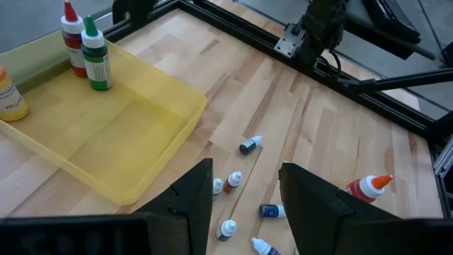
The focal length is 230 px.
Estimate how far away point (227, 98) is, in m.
0.457
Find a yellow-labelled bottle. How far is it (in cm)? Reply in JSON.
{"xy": [6, 95], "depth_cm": 28.2}
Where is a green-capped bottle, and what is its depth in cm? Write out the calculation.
Pixel: (95, 55)
Endpoints: (88, 15), (103, 90)
Size in pixels = √((103 − 88)² + (90 − 15)²) = 76 px
Physical size ≈ 11.6 cm
Distance from the camera = focal length × physical size ÷ size in pixels = 230 × 11.6 ÷ 76 = 35.1 cm
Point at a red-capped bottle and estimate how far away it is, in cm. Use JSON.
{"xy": [73, 35], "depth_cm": 32.7}
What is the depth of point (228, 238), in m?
0.301
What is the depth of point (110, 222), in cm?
3.5
